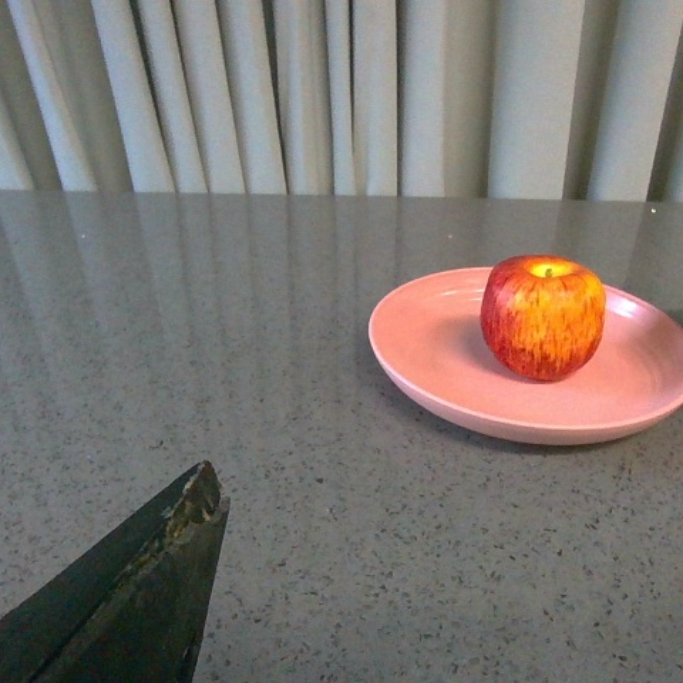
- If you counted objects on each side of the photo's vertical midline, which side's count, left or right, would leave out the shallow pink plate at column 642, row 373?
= left
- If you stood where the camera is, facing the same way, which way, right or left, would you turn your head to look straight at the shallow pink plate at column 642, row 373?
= right
